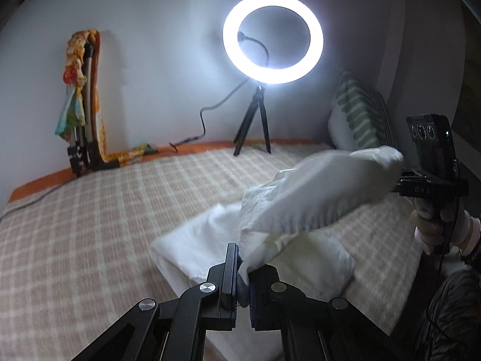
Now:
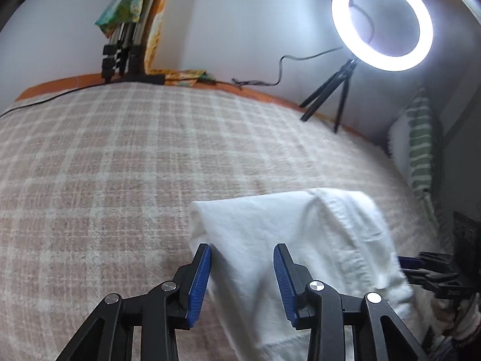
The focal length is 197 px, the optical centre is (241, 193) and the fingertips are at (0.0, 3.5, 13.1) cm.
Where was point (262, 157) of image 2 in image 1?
[200, 201]
